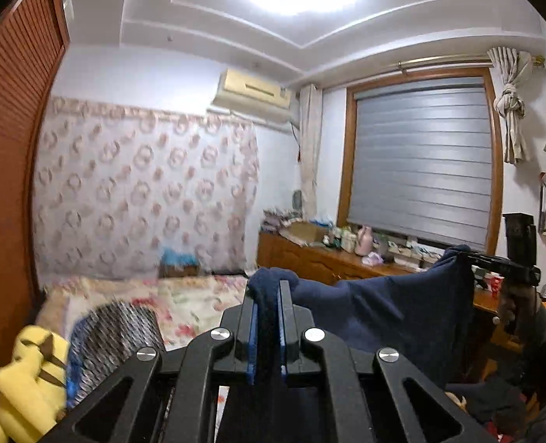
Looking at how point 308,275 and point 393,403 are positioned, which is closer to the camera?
point 393,403

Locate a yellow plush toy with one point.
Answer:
(28,388)

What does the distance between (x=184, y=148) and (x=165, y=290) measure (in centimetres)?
131.9

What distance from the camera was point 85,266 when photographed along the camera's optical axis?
1.591 meters

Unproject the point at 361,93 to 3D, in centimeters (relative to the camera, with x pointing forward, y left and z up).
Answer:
(211.8, -91.0, 132.2)

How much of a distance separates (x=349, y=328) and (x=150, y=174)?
213.1cm

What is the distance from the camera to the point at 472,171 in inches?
52.60

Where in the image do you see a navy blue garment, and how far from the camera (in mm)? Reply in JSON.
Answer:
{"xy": [391, 314], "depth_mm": 153}

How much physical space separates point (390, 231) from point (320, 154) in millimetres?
1131

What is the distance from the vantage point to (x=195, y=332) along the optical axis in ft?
3.136

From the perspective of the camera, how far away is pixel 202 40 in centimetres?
169.4

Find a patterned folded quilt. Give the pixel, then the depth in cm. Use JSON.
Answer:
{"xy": [114, 330], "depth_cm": 34.5}

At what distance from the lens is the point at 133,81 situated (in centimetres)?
162.9

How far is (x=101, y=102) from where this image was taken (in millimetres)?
1500

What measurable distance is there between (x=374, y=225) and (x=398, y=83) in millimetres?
1377

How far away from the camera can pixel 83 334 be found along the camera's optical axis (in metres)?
0.305

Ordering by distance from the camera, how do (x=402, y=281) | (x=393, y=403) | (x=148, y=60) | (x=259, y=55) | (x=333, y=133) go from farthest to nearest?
(x=333, y=133) → (x=259, y=55) → (x=148, y=60) → (x=402, y=281) → (x=393, y=403)

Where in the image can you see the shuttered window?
[422,159]

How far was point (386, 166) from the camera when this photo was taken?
1.992 m

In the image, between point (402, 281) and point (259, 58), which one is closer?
point (402, 281)

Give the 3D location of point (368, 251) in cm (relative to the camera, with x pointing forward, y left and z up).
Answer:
(190.9, -79.5, -24.3)
